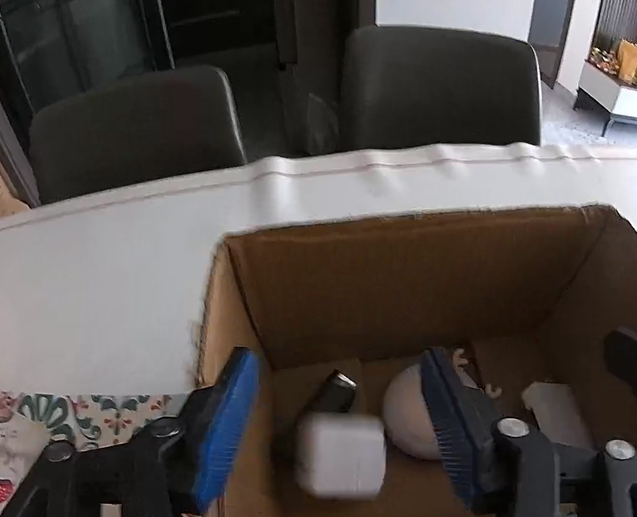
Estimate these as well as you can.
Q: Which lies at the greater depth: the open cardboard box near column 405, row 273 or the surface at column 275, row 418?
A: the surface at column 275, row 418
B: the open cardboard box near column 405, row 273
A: A
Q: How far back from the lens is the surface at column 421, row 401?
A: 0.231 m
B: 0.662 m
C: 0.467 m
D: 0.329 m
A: A
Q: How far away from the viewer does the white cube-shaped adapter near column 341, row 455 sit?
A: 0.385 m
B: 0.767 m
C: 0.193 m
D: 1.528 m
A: C
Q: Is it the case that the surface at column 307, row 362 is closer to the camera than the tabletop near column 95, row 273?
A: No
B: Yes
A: B
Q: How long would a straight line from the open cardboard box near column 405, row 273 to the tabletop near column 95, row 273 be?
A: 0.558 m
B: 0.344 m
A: B
